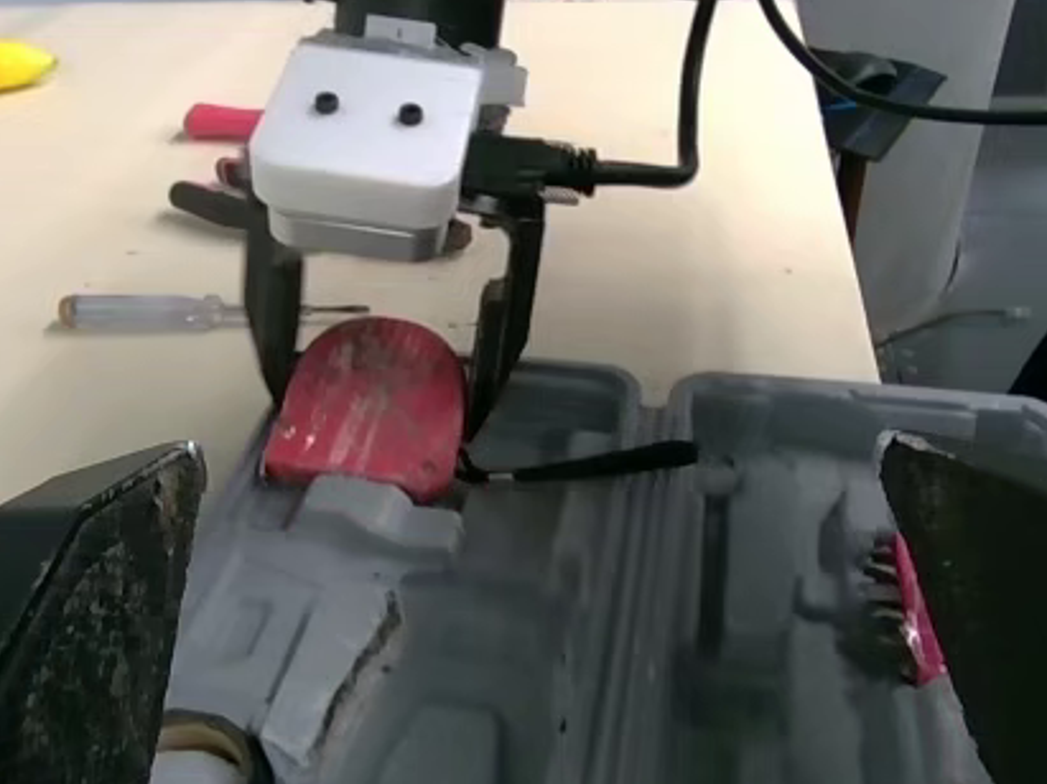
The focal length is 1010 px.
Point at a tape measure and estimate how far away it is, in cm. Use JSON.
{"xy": [370, 411], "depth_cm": 31.8}
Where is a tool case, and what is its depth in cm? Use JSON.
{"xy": [650, 596], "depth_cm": 26.0}
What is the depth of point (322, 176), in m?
0.22
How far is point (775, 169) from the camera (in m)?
0.49
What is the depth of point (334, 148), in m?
0.22
